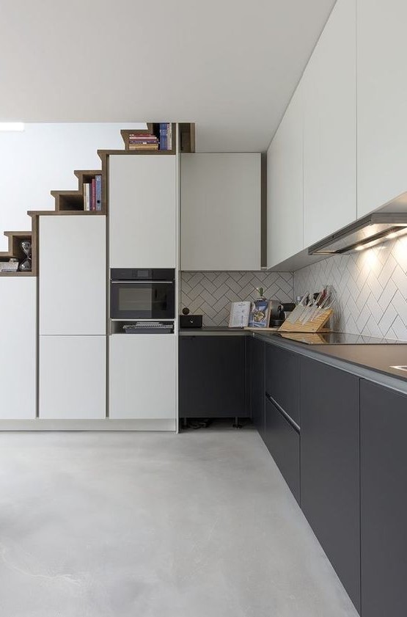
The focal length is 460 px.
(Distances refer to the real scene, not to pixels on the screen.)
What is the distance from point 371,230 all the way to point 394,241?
28 cm

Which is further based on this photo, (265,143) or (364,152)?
(265,143)

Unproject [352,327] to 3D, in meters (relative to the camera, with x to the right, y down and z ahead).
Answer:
(0.94, 0.12, 2.91)

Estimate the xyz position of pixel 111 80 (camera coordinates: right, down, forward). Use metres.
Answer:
(-0.60, -1.47, 2.99)

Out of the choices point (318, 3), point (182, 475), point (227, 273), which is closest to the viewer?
point (318, 3)

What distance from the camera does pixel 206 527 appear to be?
81.5 inches

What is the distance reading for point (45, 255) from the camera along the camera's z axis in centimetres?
369

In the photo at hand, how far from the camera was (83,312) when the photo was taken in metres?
3.69

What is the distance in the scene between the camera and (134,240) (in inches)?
145

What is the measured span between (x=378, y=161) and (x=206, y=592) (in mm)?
1630

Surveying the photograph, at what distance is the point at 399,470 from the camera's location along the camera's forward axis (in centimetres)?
106

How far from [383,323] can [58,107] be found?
8.95 ft

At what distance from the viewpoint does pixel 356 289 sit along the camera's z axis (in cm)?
283

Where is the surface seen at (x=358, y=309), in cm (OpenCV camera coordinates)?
(94, 1, 281)

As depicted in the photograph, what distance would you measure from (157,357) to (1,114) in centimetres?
222

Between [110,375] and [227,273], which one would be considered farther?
[227,273]

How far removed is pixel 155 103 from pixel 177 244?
1.04m

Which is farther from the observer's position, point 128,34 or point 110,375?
point 110,375

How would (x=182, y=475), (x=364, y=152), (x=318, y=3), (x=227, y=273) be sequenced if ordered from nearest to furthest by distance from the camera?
(x=364, y=152), (x=318, y=3), (x=182, y=475), (x=227, y=273)

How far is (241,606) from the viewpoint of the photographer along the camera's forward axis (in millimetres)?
1517

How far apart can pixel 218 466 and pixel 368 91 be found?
2.19 m

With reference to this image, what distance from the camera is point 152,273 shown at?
3697 millimetres

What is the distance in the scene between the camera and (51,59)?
2.77 metres
